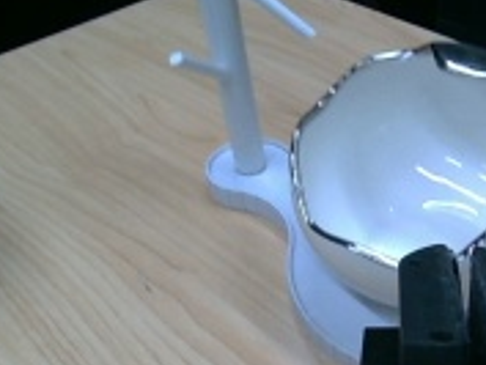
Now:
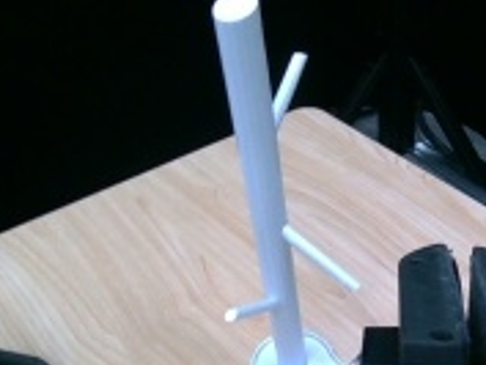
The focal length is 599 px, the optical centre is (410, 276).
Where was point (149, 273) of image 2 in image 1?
[83, 111]
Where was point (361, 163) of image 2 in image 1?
[304, 7]
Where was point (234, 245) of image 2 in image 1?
[175, 82]
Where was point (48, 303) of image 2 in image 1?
out of view
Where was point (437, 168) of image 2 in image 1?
hidden
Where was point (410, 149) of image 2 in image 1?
hidden
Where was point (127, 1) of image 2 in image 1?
out of view
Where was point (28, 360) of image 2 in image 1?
out of view
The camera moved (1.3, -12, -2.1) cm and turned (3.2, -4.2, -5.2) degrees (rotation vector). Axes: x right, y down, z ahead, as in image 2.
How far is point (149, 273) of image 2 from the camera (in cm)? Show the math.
Match in image 1: (83, 111)
Lens distortion: small
Without the rotation = (83, 111) rotated by (-3.2, 4.2, 5.2) degrees = (156, 126)
Disparity in y = 126 - 273 = -147 px
Pixels from centre = 126 - 276 = -150 px
Depth = (focal length × move down - pixels from centre × move ahead) / disparity = (599 × (-12) - (-150) × (-2.1)) / (-147) = (-7188 - 315) / (-147) = -7503 / (-147) = 51.0 cm
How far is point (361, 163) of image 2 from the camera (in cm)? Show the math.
Match in image 1: (304, 7)
Lens distortion: small
Without the rotation = (304, 7) rotated by (-3.2, 4.2, 5.2) degrees = (373, 42)
Disparity in y = 42 - 163 = -121 px
Pixels from centre = 42 - 276 = -234 px
Depth = (focal length × move down - pixels from centre × move ahead) / disparity = (599 × (-12) - (-234) × (-2.1)) / (-121) = (-7188 - 491.4) / (-121) = -7679.4 / (-121) = 63.5 cm
